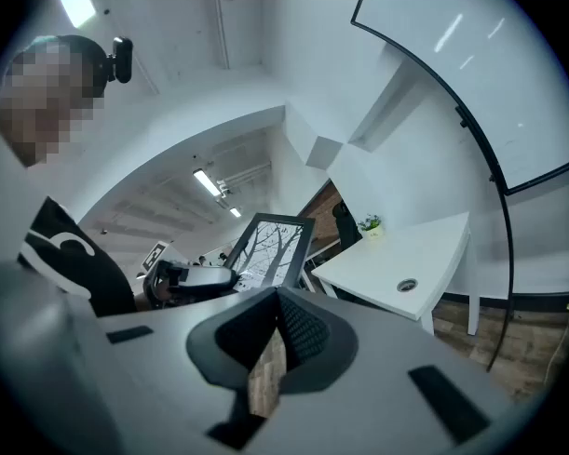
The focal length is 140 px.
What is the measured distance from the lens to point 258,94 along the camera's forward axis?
1.001 m

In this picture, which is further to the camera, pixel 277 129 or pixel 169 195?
pixel 169 195

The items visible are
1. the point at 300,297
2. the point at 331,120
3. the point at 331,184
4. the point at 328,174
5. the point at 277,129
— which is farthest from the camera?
the point at 277,129

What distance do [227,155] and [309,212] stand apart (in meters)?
2.069

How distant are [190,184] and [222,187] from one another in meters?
0.882

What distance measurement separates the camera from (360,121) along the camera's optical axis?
709mm

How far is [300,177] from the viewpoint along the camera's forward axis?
2.074 m

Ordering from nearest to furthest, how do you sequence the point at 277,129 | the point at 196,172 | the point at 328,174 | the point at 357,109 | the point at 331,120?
1. the point at 357,109
2. the point at 331,120
3. the point at 328,174
4. the point at 277,129
5. the point at 196,172

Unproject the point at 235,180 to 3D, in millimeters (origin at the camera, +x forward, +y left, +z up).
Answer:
(3048, 1143, 1097)

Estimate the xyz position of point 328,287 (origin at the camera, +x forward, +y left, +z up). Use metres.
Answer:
(0.982, -0.324, -0.443)

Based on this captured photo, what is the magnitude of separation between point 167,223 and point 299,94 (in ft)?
17.050

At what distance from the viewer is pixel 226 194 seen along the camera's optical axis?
3.555 meters

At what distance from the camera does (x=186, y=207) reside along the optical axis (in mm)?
3815

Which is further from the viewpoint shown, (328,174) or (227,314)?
(328,174)

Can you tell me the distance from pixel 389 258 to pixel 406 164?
0.649m

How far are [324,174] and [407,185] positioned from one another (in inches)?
34.38

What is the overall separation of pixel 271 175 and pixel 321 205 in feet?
6.444

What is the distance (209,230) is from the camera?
534.0cm

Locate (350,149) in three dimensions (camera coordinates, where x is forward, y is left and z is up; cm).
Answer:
(90.6, -49.4, 57.7)

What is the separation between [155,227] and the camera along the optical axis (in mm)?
3725

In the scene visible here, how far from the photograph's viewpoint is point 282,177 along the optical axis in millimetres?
2800

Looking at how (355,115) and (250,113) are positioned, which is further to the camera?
(250,113)

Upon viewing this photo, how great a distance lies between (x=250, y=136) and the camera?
237.7 cm
